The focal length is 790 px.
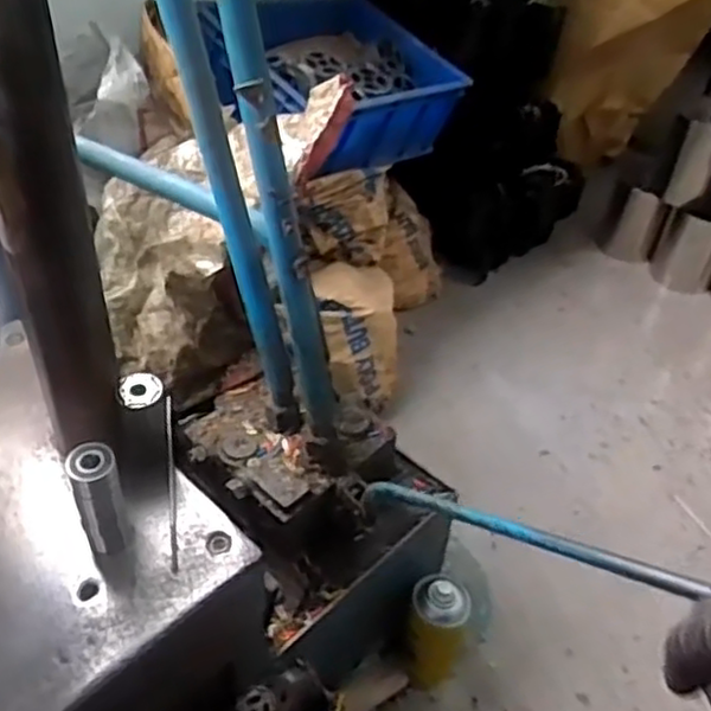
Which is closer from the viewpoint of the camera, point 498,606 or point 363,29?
point 498,606

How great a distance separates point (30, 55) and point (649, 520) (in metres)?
1.059

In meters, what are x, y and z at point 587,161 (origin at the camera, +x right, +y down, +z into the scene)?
(0.524, -0.450, 1.925)

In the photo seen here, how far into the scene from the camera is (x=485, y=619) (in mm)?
1068

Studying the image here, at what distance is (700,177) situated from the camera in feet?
4.794

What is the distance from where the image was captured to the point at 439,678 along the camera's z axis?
3.258 feet

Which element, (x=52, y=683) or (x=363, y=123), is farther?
(x=363, y=123)

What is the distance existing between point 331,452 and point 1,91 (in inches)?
18.02

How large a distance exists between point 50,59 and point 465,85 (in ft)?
3.232

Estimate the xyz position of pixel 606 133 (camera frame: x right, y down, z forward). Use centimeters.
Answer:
(56.1, -51.0, 190.7)

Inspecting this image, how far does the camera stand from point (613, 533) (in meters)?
1.194

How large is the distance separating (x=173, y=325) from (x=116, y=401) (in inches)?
8.38

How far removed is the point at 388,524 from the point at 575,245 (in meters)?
0.987

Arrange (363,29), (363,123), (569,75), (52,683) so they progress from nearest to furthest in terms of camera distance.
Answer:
(52,683), (363,123), (363,29), (569,75)

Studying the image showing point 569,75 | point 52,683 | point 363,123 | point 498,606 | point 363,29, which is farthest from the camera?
point 569,75

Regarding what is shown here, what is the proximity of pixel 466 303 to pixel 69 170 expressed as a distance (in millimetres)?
1116

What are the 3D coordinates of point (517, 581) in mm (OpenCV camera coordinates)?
(207, 296, 1095)

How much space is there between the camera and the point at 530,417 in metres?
1.332

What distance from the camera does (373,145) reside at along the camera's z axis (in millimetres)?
1279

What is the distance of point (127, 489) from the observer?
0.627m

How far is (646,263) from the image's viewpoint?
1.627 metres

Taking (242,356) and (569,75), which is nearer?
(242,356)

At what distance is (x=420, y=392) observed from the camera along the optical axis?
142.9cm
